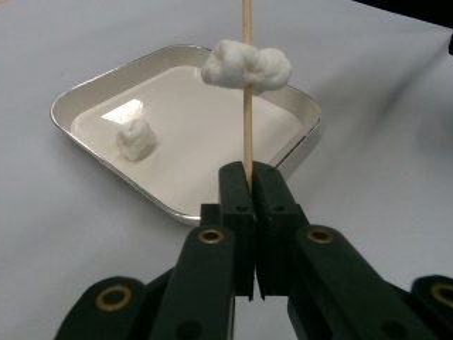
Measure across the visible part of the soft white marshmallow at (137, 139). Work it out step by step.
True size: about 2.3 cm
Edges: (119, 148), (152, 132)
Size in pixels = sqrt((152 - 119)^2 + (148 - 132)^2) = 37 px
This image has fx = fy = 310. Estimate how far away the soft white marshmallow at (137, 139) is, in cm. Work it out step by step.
Distance = focal length * true size / size in pixels = 310 * 2.3 / 37 = 19.3 cm
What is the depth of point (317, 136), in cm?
23.7
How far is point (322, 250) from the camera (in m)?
0.064
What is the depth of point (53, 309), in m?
0.136
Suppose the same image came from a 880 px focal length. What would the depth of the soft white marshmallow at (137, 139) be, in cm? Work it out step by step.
Distance = focal length * true size / size in pixels = 880 * 2.3 / 37 = 54.7 cm
